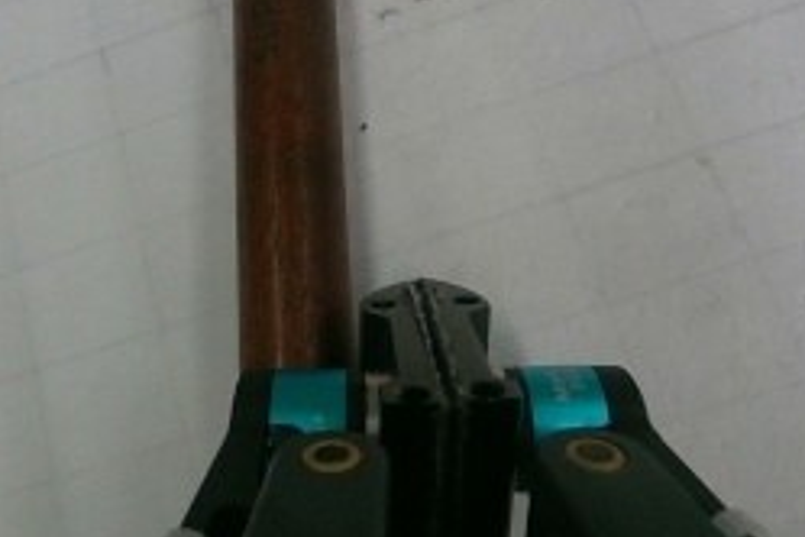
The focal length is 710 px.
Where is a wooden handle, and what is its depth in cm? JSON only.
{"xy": [292, 195], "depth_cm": 10.9}
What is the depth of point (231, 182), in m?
0.127
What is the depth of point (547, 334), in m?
0.111
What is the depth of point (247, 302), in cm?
9.7
